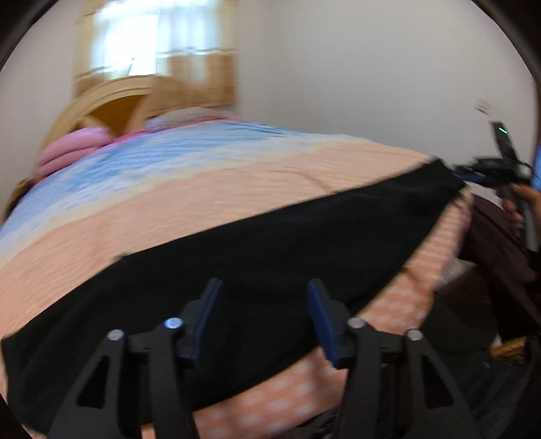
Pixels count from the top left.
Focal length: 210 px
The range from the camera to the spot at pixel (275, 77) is 69 inches.
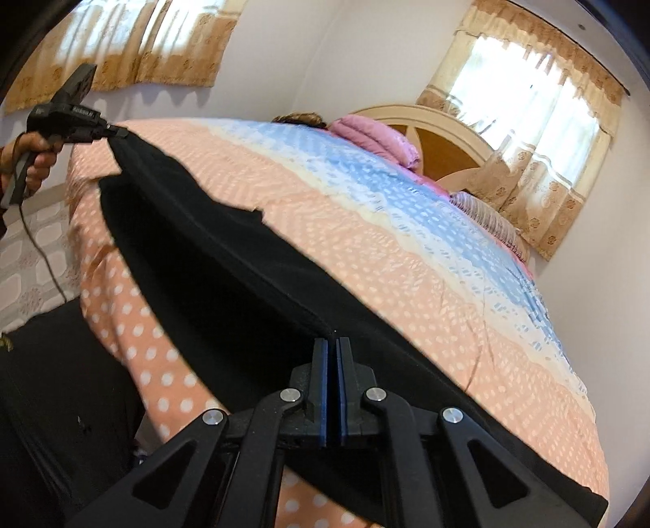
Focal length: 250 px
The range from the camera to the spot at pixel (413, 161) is 57 inches.
